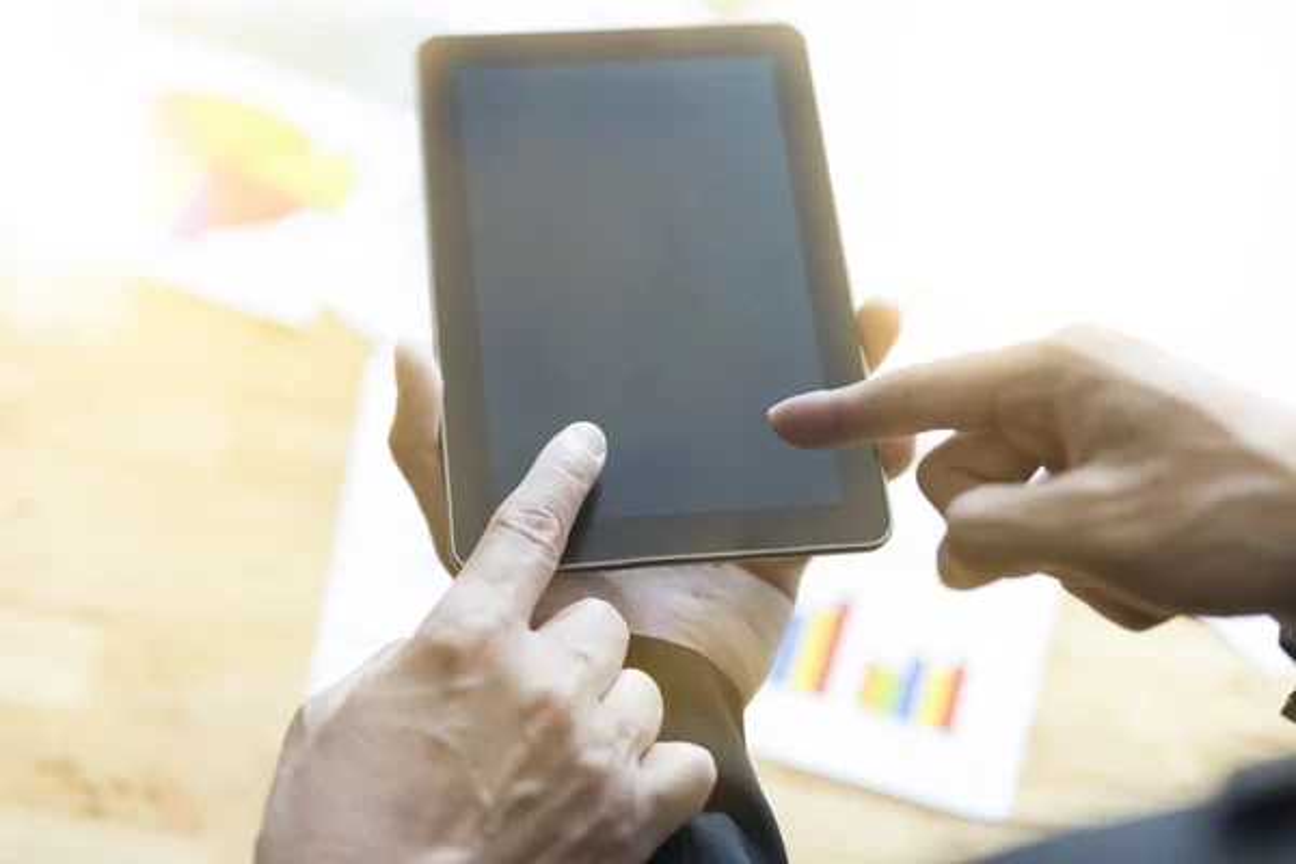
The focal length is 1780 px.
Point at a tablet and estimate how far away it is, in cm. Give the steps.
Position in the image: (640, 286)
Endpoints: (558, 35), (731, 558)
Size in the image = √((731 − 558)² + (558 − 35)²) = 551 px
Real size ≈ 18.0 cm
Depth = focal length × real size ÷ size in the image = 1780 × 18.0 ÷ 551 = 58.1 cm
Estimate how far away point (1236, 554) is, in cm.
49.8
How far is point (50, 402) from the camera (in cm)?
68.8
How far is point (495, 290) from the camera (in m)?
0.573
